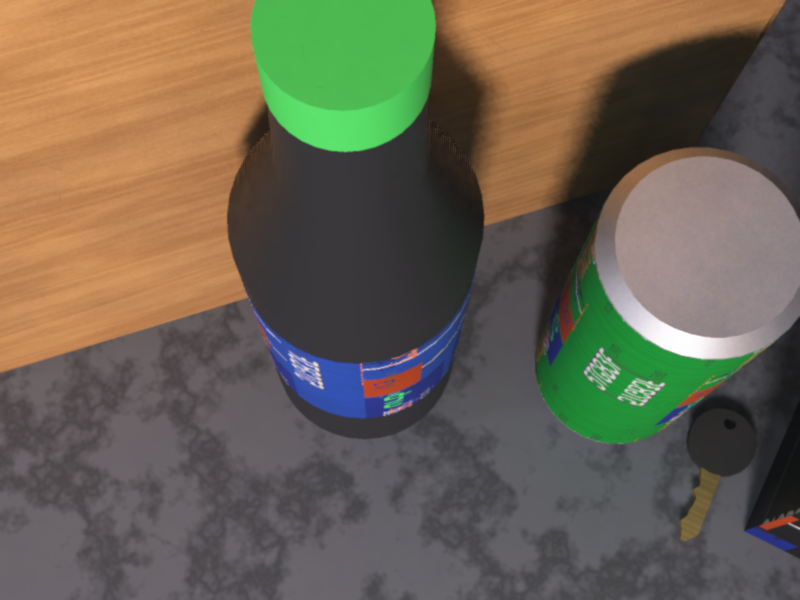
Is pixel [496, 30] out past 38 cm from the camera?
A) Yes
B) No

B

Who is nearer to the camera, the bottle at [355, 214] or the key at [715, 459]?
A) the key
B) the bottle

B

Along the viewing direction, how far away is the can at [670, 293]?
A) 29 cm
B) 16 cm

A

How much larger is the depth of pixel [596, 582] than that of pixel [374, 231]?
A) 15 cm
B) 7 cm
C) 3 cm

A

